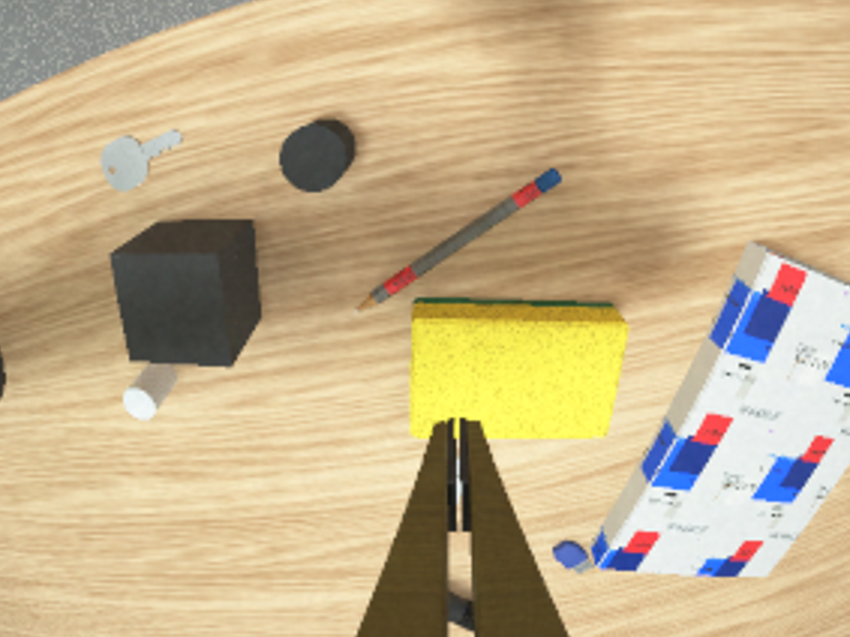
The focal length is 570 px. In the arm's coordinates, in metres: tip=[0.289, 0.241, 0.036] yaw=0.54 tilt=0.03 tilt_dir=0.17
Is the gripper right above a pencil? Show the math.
Pencil: at (464, 238)
Spot straight below the gripper: (446, 276)
Offset right in the picture: about 0.009 m
Offset up in the picture: about 0.020 m
Picture right, in the arm's axes = (cos(yaw), sin(yaw)) = (cos(0.54), sin(0.54)) = (0.858, 0.514)
Picture up, in the arm's axes = (-sin(yaw), cos(yaw)) = (-0.514, 0.858)
Move = offset right * picture right + offset up * picture up = 0.009 * (0.858, 0.514) + 0.020 * (-0.514, 0.858) = (-0.003, 0.022) m
New position = tip + move = (0.289, 0.241) + (-0.003, 0.022) = (0.286, 0.263) m
Length of the move = sqrt((-0.003)^2 + 0.022^2) = 0.022 m
Lined up (within 0.02 m)? 0.022 >= 0.02, so no
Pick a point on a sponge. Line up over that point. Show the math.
Sponge: at (515, 365)
Spot straight below the gripper: (446, 276)
Offset right in the picture: about 0.029 m
Offset up in the picture: about -0.033 m
Picture right, in the arm's axes = (cos(yaw), sin(yaw)) = (cos(0.54), sin(0.54)) = (0.858, 0.514)
Picture up, in the arm's axes = (-sin(yaw), cos(yaw)) = (-0.514, 0.858)
Move = offset right * picture right + offset up * picture up = 0.029 * (0.858, 0.514) + (-0.033) * (-0.514, 0.858) = (0.042, -0.013) m
New position = tip + move = (0.289, 0.241) + (0.042, -0.013) = (0.331, 0.228) m
Length of the move = sqrt(0.042^2 + (-0.013)^2) = 0.044 m
Lined up to begin with (within 0.02 m)? 0.044 >= 0.02, so no
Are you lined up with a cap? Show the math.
Cap: at (316, 154)
Spot straight below the gripper: (446, 276)
Offset right in the picture: about -0.049 m
Offset up in the picture: about 0.064 m
Picture right, in the arm's axes = (cos(yaw), sin(yaw)) = (cos(0.54), sin(0.54)) = (0.858, 0.514)
Picture up, in the arm's axes = (-sin(yaw), cos(yaw)) = (-0.514, 0.858)
Move = offset right * picture right + offset up * picture up = -0.049 * (0.858, 0.514) + 0.064 * (-0.514, 0.858) = (-0.075, 0.030) m
New position = tip + move = (0.289, 0.241) + (-0.075, 0.030) = (0.214, 0.271) m
Length of the move = sqrt((-0.075)^2 + 0.030^2) = 0.081 m
Lined up (within 0.02 m)? 0.081 >= 0.02, so no
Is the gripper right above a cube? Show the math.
Cube: at (187, 292)
Spot straight below the gripper: (446, 276)
Offset right in the picture: about -0.103 m
Offset up in the picture: about 0.016 m, after correcting for the viewing angle (in raw pixels, the point is below the landing spot)
Picture right, in the arm's axes = (cos(yaw), sin(yaw)) = (cos(0.54), sin(0.54)) = (0.858, 0.514)
Picture up, in the arm's axes = (-sin(yaw), cos(yaw)) = (-0.514, 0.858)
Move = offset right * picture right + offset up * picture up = -0.103 * (0.858, 0.514) + 0.016 * (-0.514, 0.858) = (-0.097, -0.039) m
New position = tip + move = (0.289, 0.241) + (-0.097, -0.039) = (0.192, 0.202) m
Length of the move = sqrt((-0.097)^2 + (-0.039)^2) = 0.105 m
Lined up (within 0.02 m)? 0.105 >= 0.02, so no
